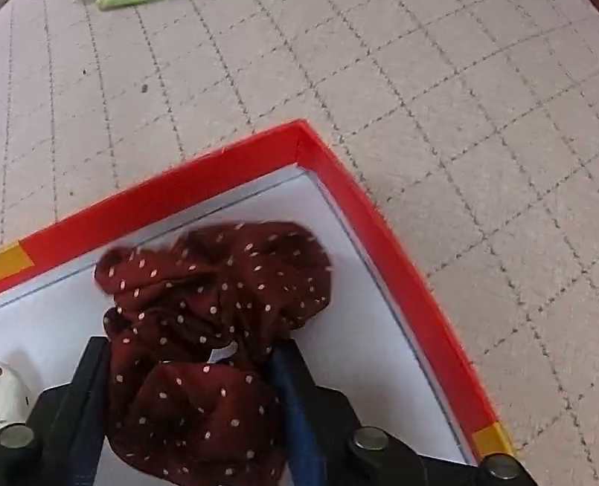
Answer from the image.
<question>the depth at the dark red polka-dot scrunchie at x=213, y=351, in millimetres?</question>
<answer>122 millimetres</answer>
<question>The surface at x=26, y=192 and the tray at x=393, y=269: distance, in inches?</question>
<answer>7.5 inches</answer>
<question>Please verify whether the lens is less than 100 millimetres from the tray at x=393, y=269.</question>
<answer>no</answer>
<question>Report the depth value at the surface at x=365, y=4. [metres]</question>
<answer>0.231 metres</answer>
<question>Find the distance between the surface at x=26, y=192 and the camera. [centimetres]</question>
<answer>21.1 centimetres</answer>
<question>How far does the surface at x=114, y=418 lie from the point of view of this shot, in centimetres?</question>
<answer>10.3 centimetres</answer>
